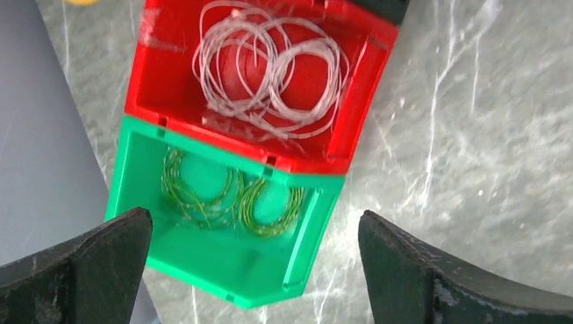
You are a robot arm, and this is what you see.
Q: Find the depth of the spot at (540,131).
A: Seen from the camera, the spot at (540,131) lies at a depth of 31.2 centimetres.
Q: Which lies at a shorter distance from the camera: the spot at (132,115) or the spot at (37,184)?
A: Looking at the spot at (132,115) and the spot at (37,184), the camera sits closer to the spot at (132,115).
Q: How far into the scene is the spot at (380,40), counting from the camera?
A: From where the picture was taken, the spot at (380,40) is about 28.0 centimetres away.
Q: Which is nearer in depth, the spot at (451,140) or the spot at (102,117)?
A: Out of the spot at (451,140) and the spot at (102,117), closest to the camera is the spot at (451,140).
Q: Check: the spot at (524,192) nearer than 15 centimetres to camera?
A: no
Q: how far the spot at (451,140) from the spot at (524,192)
A: A straight line from the spot at (451,140) to the spot at (524,192) would be 7.4 centimetres long.
